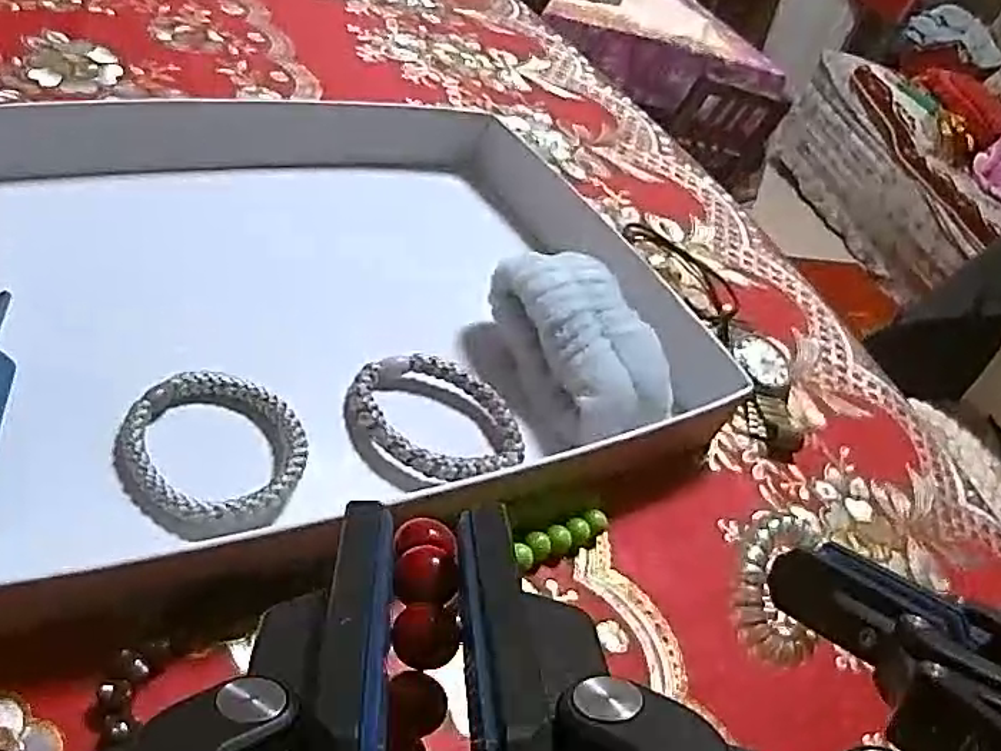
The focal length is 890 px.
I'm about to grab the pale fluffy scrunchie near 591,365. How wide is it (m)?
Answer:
0.052m
